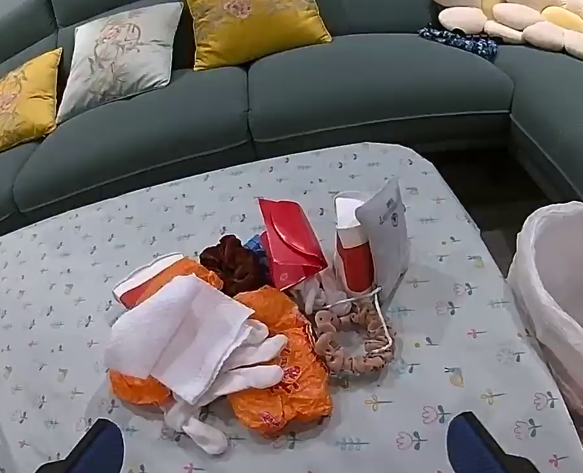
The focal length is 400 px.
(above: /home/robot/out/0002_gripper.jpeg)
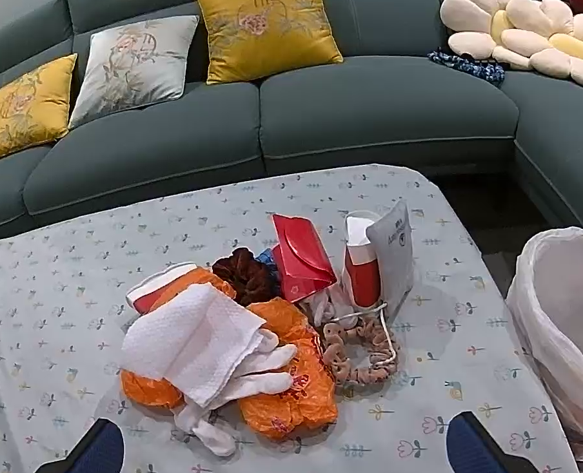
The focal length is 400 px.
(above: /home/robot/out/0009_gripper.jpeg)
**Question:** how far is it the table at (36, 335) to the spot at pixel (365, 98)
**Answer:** 34.5 inches

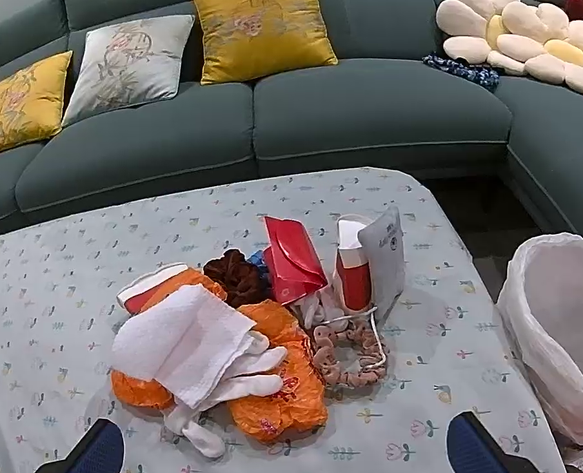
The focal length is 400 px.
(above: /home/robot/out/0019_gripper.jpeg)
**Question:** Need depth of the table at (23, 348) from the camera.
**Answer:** 15.3 inches

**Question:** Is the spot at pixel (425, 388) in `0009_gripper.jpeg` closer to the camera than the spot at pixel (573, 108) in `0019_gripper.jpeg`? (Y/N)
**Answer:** Y

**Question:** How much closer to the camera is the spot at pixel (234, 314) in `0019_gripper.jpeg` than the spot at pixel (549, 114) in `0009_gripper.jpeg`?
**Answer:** 19.3 inches

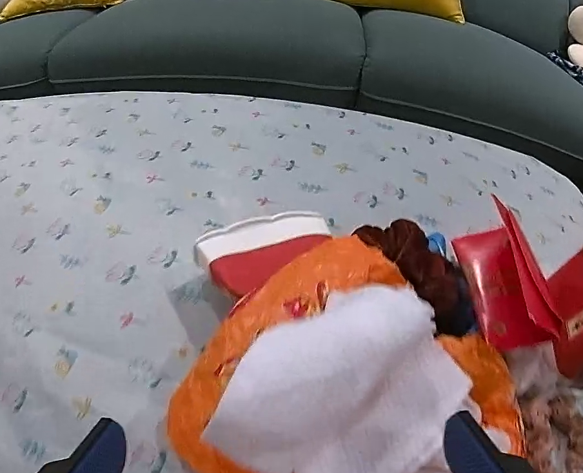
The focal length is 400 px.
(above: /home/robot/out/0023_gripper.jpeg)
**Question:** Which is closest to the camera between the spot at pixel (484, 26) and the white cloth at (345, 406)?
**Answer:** the white cloth at (345, 406)

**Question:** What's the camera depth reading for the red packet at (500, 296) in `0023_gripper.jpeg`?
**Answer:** 8.4 inches

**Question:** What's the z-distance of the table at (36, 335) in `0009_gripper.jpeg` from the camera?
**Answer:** 16.3 inches

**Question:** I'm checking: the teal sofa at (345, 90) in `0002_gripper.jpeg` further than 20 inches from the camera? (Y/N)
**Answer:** Y

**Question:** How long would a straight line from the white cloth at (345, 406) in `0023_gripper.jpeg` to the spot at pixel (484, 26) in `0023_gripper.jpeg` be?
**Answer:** 49.3 inches

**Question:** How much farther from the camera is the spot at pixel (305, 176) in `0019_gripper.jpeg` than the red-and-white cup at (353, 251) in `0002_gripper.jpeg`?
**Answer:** 10.7 inches

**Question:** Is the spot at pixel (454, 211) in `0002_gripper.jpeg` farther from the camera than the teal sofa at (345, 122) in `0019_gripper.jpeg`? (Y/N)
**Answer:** N

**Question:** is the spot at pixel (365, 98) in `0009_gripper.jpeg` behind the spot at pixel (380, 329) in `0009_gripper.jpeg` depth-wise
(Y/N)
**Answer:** Y

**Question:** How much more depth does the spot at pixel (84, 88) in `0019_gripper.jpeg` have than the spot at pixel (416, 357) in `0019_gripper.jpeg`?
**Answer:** 30.6 inches

